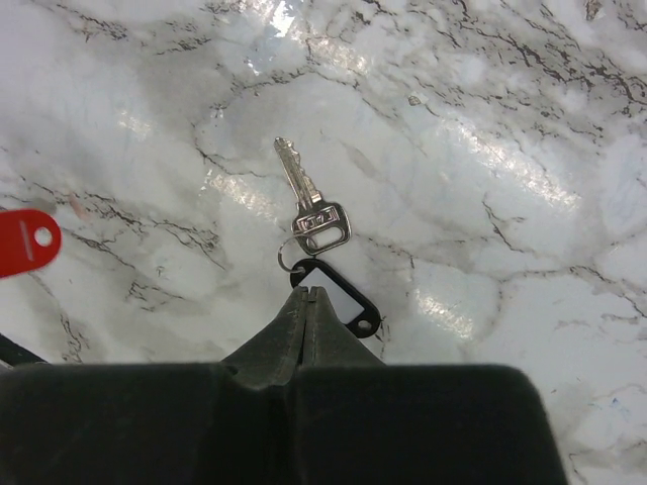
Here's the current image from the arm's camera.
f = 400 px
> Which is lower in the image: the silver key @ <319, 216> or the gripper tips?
the gripper tips
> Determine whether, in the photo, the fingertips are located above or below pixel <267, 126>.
below
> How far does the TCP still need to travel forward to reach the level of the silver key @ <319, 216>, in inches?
1.6
